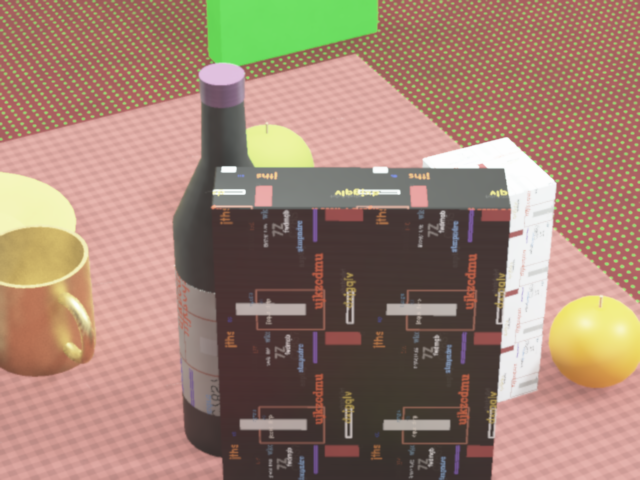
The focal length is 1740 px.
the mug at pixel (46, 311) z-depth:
4.3 ft.
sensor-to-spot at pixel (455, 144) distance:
5.4 ft.
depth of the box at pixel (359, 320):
3.7 ft.
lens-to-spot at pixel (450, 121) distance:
10.5 ft.
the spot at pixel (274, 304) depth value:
3.7 ft.
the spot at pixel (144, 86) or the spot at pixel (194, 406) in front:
The spot at pixel (194, 406).
